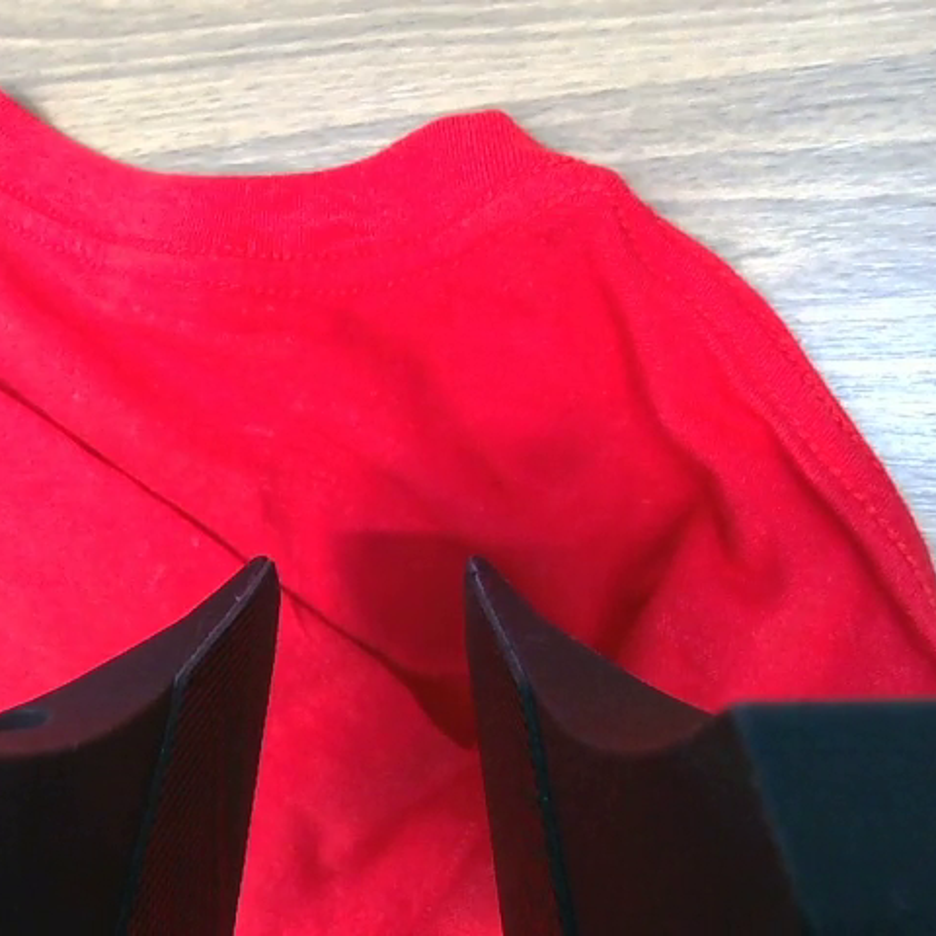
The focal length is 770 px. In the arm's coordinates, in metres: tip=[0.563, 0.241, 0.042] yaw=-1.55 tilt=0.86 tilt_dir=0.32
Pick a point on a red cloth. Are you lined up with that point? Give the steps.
Red cloth: at (73, 381)
Spot straight below the gripper: (395, 558)
Offset right in the image ≈ -0.079 m
Offset up in the image ≈ 0.041 m
Image right, in the arm's axes = (cos(yaw), sin(yaw)) = (cos(-1.55), sin(-1.55)) = (0.021, -1.000)
Image up, in the arm's axes = (-sin(yaw), cos(yaw)) = (1.000, 0.021)
Move = offset right * image right + offset up * image up = -0.079 * (0.021, -1.000) + 0.041 * (1.000, 0.021) = (0.039, 0.080) m
New position = tip + move = (0.563, 0.241) + (0.039, 0.080) = (0.602, 0.321) m
Distance to move = sqrt(0.039^2 + 0.080^2) = 0.089 m
Lined up (within 0.02 m)? 0.089 >= 0.02, so no
